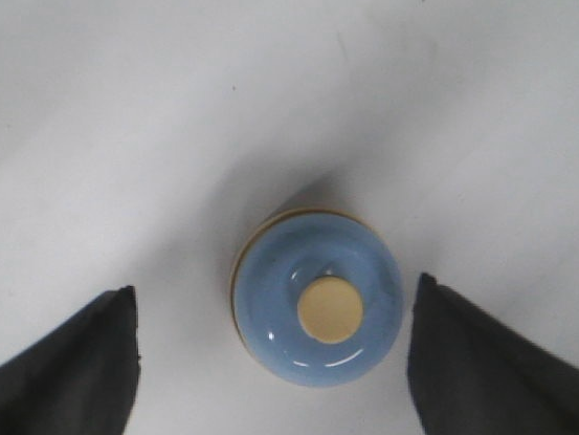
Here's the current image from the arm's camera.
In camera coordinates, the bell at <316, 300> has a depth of 15.9 centimetres.
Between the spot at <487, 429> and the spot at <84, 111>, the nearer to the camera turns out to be the spot at <487, 429>.
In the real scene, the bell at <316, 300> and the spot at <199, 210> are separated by 6.3 centimetres, point to point.
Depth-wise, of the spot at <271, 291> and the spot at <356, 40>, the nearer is the spot at <271, 291>.
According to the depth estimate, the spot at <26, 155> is 19.2 centimetres from the camera.
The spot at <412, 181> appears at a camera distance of 20.1 centimetres.
